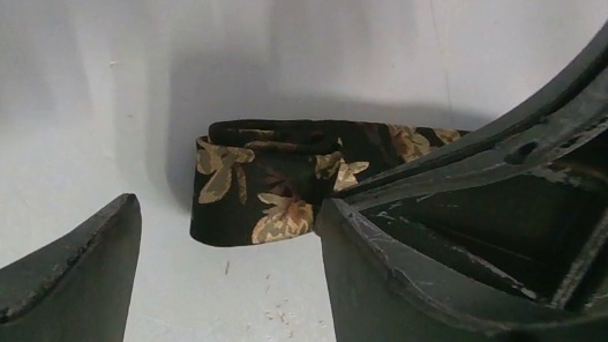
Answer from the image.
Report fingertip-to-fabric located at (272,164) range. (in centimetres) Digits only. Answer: 3.0
